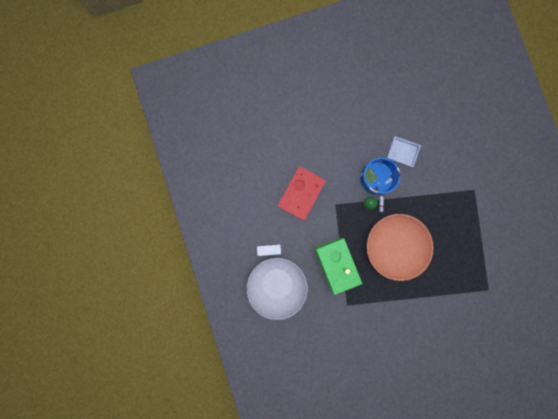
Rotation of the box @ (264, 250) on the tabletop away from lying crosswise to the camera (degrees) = 4
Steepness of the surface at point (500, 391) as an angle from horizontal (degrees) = 0
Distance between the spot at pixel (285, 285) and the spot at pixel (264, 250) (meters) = 0.12
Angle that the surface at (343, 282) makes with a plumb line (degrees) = 90
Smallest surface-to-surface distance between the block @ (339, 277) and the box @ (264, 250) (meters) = 0.10
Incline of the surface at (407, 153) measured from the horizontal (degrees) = 0
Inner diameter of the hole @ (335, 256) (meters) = 0.03
